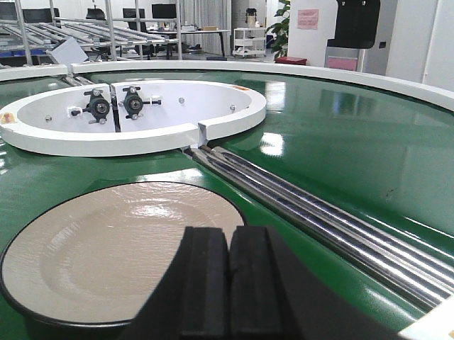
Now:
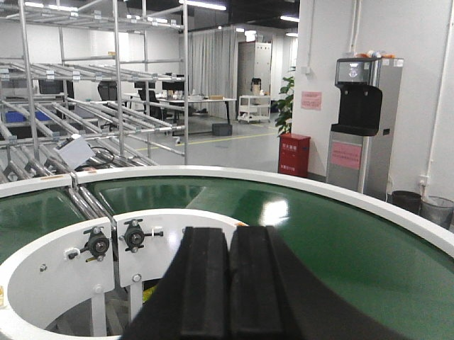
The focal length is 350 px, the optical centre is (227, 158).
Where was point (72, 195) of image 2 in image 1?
[70, 81]
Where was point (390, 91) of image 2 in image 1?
[388, 0]
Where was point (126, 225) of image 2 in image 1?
[125, 92]
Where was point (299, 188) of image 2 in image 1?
[293, 73]
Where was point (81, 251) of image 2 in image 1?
[84, 110]
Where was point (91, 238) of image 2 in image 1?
[92, 99]
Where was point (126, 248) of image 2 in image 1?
[126, 116]
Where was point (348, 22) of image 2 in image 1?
out of view
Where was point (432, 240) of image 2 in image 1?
[418, 94]
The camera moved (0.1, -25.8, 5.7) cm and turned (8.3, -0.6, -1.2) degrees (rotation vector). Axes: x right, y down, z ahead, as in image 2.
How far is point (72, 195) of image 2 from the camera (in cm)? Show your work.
Same point in image 1: (70, 81)
Lens distortion: small
With the camera's turn undone = (70, 81) rotated by (-8.3, 0.6, 1.2) degrees = (79, 130)
Shift in y = 130 - 195 = -65 px
Pixels from centre = 130 - 158 = -28 px
Depth = (focal length * move down - pixels from centre * move ahead) / shift = (350 * (-25.8) - (-28) * 5.7) / (-65) = (-9030 - (-159.6)) / (-65) = -8870.4 / (-65) = 136.5 cm
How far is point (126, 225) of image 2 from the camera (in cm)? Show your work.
Same point in image 1: (125, 92)
Lens distortion: small
With the camera's turn undone = (125, 92) rotated by (-8.3, 0.6, 1.2) degrees = (132, 142)
Shift in y = 142 - 225 = -83 px
Pixels from centre = 142 - 158 = -16 px
Depth = (focal length * move down - pixels from centre * move ahead) / shift = (350 * (-25.8) - (-16) * 5.7) / (-83) = (-9030 - (-91.2)) / (-83) = -8938.8 / (-83) = 107.7 cm
